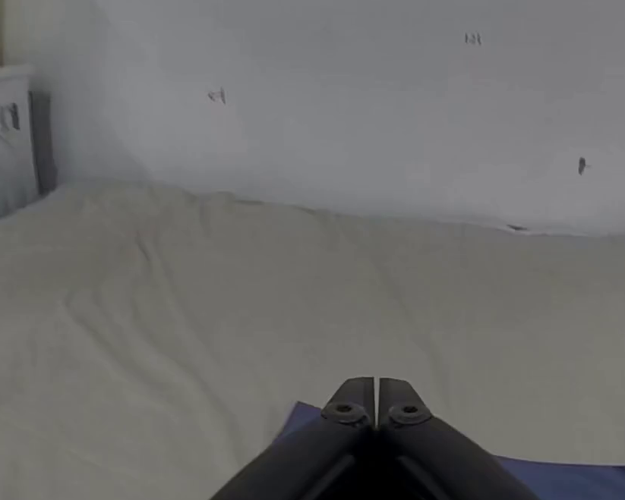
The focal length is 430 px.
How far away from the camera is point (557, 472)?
0.37 metres

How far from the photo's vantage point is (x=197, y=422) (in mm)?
450

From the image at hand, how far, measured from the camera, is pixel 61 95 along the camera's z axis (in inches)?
46.71

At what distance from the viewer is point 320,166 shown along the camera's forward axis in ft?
3.59

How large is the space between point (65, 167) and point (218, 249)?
2.716ft

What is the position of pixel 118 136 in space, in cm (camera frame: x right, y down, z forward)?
(-58.8, -31.9, 119.4)

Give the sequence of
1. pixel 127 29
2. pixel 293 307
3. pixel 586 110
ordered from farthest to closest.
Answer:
pixel 127 29 → pixel 586 110 → pixel 293 307

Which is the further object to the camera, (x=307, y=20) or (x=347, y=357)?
(x=307, y=20)

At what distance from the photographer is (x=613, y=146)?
90.3 centimetres

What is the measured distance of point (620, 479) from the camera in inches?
13.13

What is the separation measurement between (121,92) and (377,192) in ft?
2.60

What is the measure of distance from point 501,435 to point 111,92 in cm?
126.4

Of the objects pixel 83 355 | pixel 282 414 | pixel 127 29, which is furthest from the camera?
pixel 127 29

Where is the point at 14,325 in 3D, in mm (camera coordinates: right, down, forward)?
(-446, 124, 553)

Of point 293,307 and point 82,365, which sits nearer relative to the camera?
point 82,365

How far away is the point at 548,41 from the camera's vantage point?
33.08 inches

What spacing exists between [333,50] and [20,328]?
2.867 feet

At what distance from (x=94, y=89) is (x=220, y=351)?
1.00 m

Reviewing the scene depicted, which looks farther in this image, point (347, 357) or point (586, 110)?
point (586, 110)

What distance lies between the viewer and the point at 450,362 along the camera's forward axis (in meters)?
0.55

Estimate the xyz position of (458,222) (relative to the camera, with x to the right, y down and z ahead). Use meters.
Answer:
(0.379, -0.067, 1.081)

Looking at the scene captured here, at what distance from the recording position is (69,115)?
1.21 m

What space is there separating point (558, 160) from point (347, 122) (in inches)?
21.71
